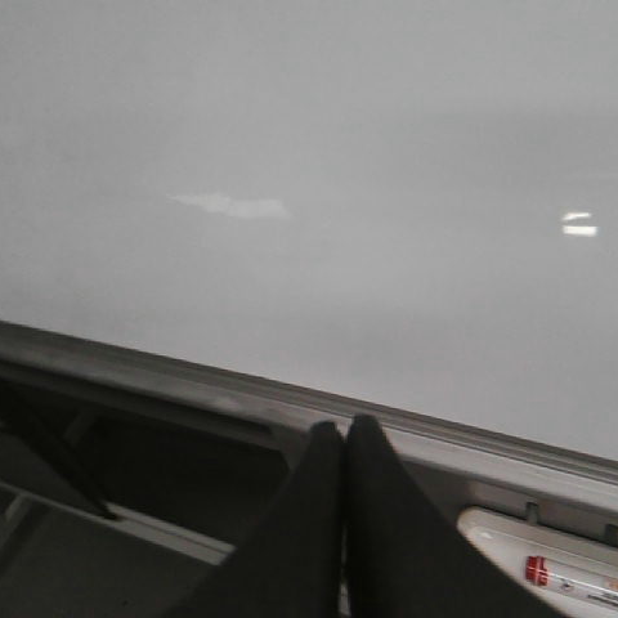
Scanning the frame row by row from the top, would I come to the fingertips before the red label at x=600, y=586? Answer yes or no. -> Yes.
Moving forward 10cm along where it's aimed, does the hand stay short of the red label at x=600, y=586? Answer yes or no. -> yes
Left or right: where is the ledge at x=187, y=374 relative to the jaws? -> left
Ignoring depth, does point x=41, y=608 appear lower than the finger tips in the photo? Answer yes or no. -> Yes.
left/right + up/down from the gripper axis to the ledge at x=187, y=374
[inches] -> To center the ledge at x=187, y=374 on the tool axis, the gripper moves 2.8in left and 2.5in down.
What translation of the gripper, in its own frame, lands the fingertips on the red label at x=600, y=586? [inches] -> In the end effector's own frame, reaching the red label at x=600, y=586 takes a move of 5.4in right, 7.7in down and 6.5in forward.
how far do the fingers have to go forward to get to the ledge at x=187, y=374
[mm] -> Approx. 159mm.
